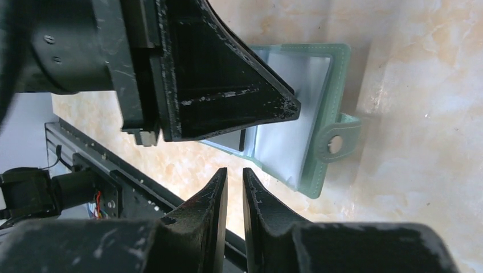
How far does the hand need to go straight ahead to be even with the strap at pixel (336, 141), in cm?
1.8 cm along the approach axis.
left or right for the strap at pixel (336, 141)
Going by the photo, right.
